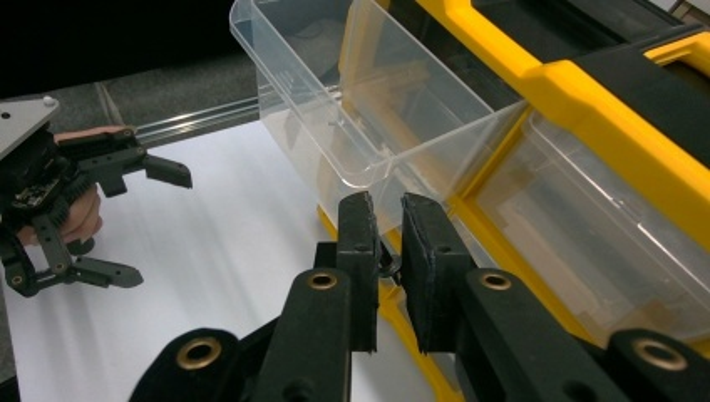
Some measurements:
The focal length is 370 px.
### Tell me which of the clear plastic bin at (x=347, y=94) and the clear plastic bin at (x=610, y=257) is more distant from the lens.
That's the clear plastic bin at (x=347, y=94).

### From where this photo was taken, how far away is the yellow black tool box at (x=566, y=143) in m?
It's roughly 0.163m from the lens.

